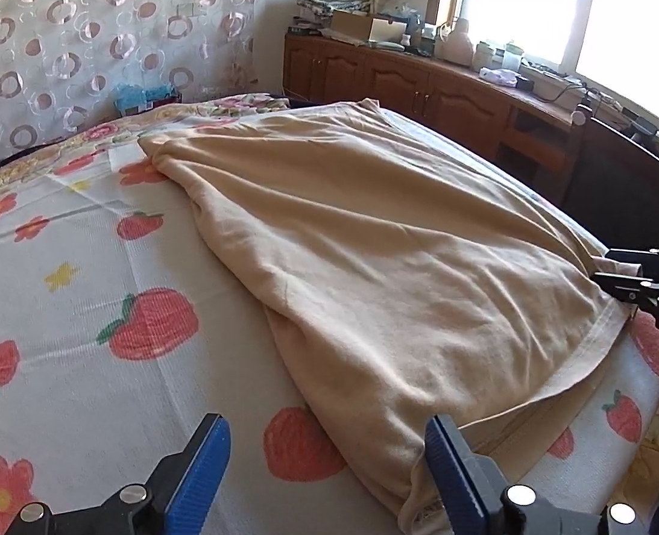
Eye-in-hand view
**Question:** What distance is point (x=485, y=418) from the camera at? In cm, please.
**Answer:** 12.2

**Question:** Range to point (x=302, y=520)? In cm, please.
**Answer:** 10.7

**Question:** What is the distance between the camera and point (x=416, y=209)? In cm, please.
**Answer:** 23.1

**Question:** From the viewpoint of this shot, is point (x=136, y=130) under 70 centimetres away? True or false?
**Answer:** false

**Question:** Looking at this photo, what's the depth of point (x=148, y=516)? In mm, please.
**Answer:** 60

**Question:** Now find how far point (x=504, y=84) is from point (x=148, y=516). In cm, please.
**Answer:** 154.6

